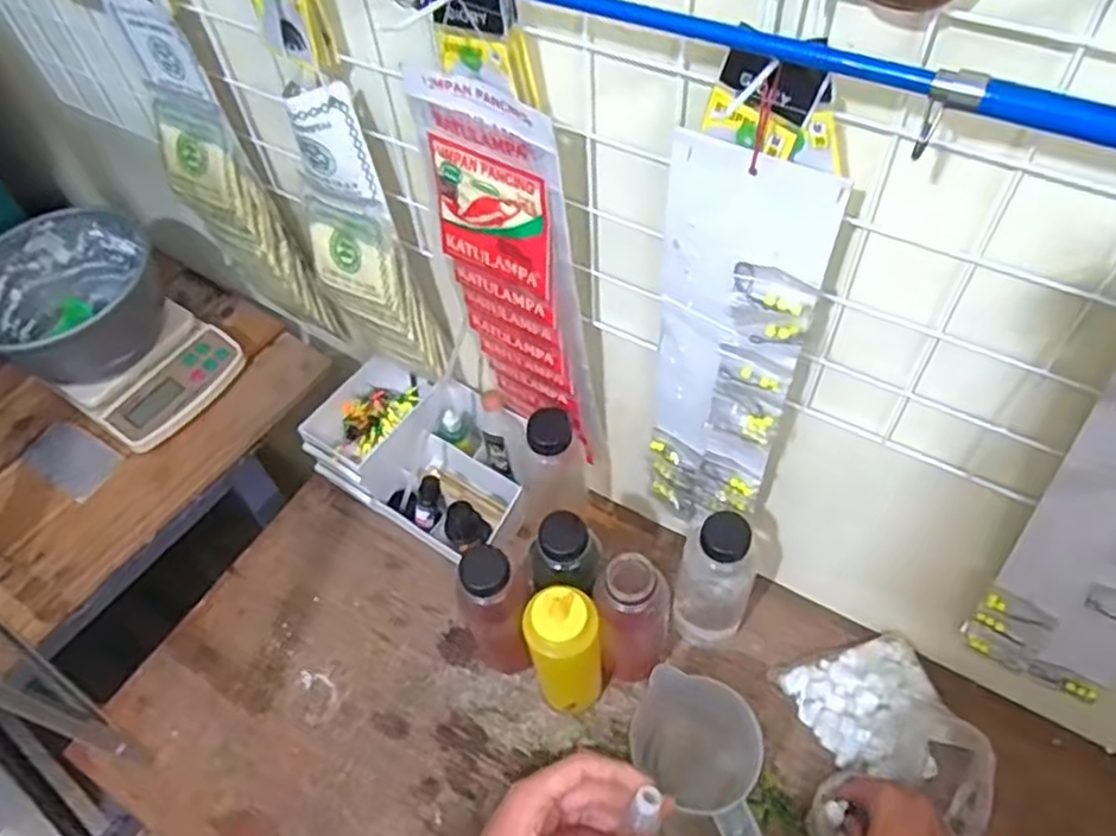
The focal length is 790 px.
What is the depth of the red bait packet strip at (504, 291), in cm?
60.7
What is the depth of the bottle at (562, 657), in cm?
66.9
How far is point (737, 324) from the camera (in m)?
0.546
